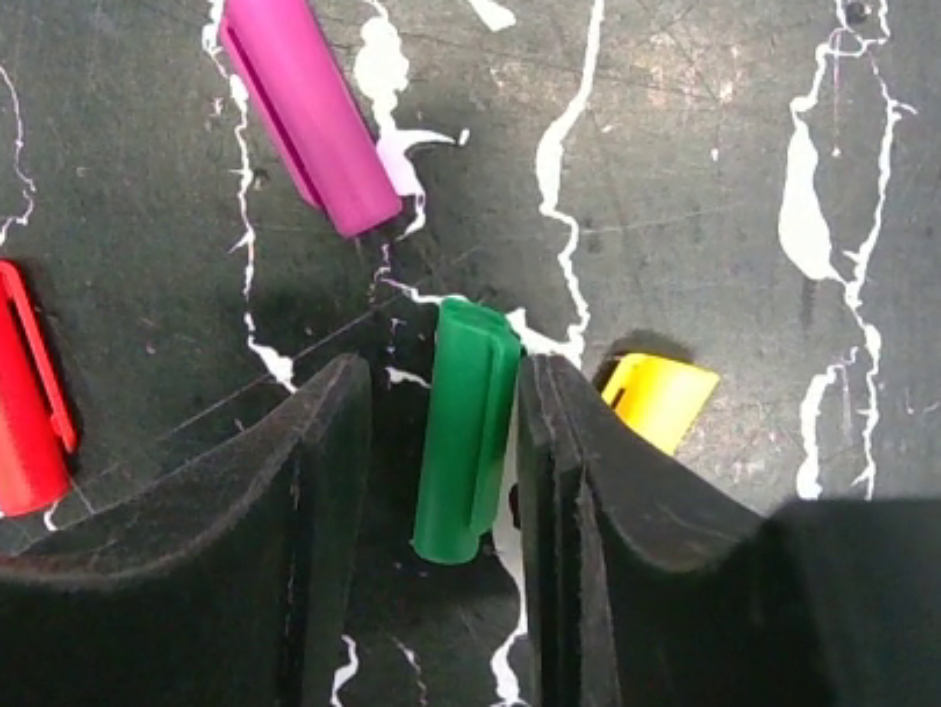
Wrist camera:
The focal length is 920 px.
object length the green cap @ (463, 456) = 43 mm.
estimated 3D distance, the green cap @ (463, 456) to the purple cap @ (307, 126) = 57 mm.
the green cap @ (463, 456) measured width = 13 mm.
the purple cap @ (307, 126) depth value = 138 mm.
